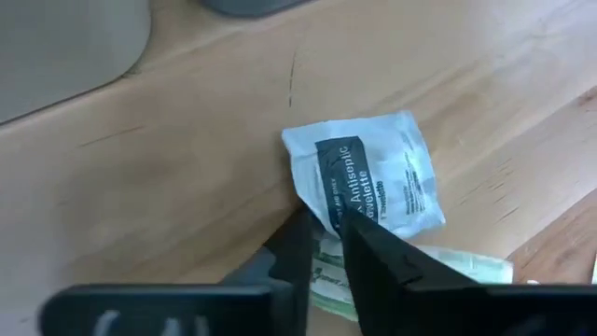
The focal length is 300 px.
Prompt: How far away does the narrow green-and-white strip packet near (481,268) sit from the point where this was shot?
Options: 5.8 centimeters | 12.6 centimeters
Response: 12.6 centimeters

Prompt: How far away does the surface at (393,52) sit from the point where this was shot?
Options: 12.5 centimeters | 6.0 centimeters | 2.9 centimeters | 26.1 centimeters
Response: 12.5 centimeters

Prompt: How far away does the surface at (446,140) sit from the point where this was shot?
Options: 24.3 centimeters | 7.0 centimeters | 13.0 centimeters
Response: 13.0 centimeters

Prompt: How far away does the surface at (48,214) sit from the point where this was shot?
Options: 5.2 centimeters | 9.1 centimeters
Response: 9.1 centimeters

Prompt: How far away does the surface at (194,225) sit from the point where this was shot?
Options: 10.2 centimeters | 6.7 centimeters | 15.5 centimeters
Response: 10.2 centimeters

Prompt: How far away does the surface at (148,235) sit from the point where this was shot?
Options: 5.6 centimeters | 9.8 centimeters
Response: 9.8 centimeters

